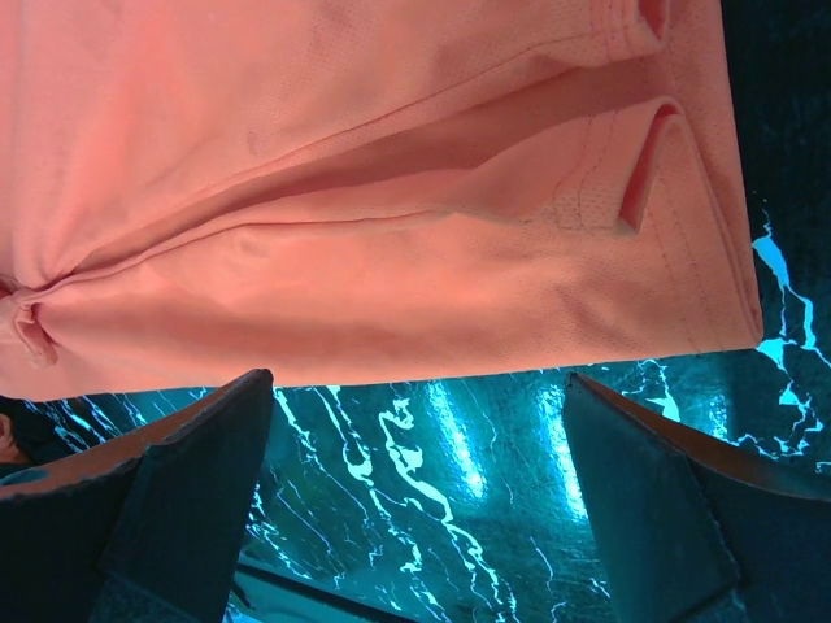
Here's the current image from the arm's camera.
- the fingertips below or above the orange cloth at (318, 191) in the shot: below
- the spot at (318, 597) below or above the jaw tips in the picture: below
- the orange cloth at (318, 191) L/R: left
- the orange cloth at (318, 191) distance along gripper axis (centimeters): 6.6
